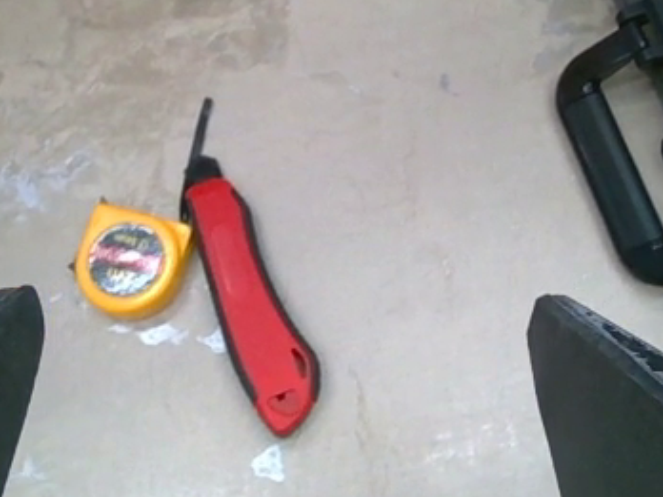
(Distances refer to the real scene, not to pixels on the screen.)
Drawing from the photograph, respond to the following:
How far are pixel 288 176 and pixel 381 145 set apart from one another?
5.7 cm

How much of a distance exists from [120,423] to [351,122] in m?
0.208

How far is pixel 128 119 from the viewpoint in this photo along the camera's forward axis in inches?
19.13

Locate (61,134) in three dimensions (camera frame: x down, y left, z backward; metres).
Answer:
(-0.069, 0.161, -0.485)

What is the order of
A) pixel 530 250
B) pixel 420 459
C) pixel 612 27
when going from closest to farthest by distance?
pixel 420 459, pixel 530 250, pixel 612 27

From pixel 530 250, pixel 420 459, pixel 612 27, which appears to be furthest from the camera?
pixel 612 27

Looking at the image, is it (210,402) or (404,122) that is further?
(404,122)

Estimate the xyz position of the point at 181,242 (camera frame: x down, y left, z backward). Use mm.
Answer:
(-4, 81, -444)

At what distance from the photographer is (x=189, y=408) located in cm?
43.6

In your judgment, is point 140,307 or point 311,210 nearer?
point 140,307

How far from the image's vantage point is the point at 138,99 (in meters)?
0.490

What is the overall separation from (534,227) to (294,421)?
167 mm

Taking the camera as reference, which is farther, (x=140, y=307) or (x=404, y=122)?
(x=404, y=122)

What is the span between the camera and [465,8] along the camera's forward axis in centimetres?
49.7

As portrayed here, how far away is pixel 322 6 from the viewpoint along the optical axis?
0.502 meters

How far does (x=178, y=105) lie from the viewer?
48.7cm

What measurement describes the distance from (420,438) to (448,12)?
25.2 centimetres

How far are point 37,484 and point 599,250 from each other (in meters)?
0.319

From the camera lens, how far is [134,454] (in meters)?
0.431

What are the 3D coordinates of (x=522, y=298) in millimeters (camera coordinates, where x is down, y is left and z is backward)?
(26, -102, -444)

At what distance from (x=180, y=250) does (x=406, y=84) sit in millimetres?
165

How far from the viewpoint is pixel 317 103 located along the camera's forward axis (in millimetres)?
483

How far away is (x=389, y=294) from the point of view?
0.448 meters
